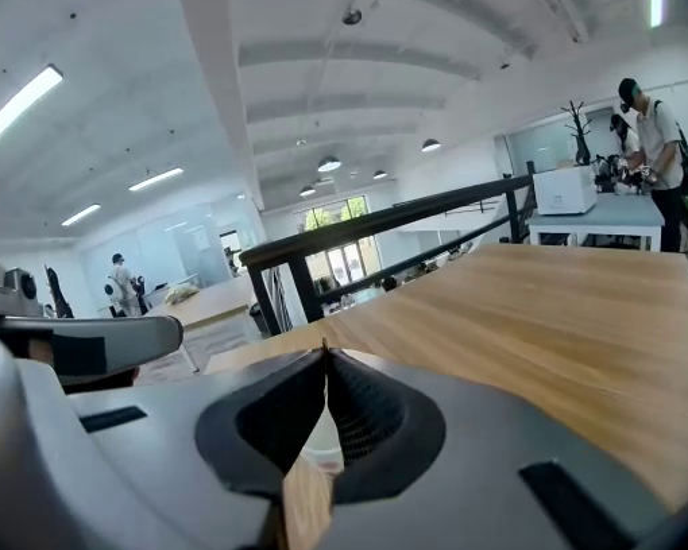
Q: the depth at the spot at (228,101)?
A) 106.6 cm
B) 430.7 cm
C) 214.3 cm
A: A)
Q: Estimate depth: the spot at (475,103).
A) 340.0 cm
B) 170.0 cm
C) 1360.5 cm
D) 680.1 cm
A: A)
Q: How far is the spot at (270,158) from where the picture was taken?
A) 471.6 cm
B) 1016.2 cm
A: A)
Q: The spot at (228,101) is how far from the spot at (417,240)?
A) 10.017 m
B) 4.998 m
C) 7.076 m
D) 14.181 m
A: C)
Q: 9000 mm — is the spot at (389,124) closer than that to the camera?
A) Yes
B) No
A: A)
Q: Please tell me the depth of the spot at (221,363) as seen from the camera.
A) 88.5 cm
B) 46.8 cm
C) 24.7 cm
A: B)
